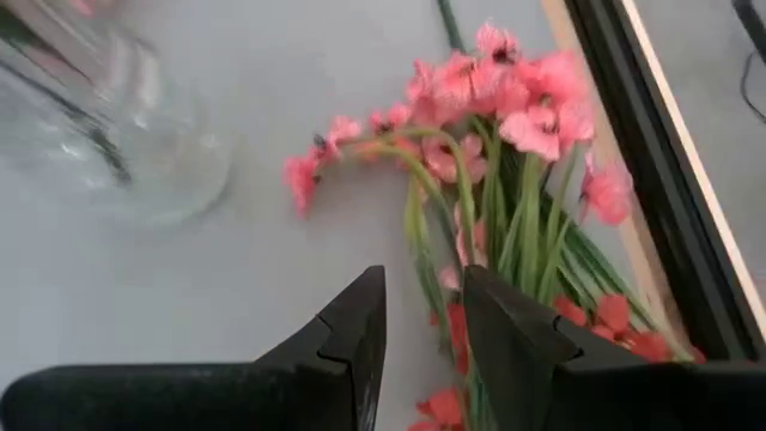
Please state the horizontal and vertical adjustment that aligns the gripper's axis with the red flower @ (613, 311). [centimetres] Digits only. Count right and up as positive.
(9.1, -4.3)

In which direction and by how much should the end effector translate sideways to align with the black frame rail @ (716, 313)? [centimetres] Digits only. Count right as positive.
15.6

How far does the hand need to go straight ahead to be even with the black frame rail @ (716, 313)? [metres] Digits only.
0.067

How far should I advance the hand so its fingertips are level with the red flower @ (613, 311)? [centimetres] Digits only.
4.9

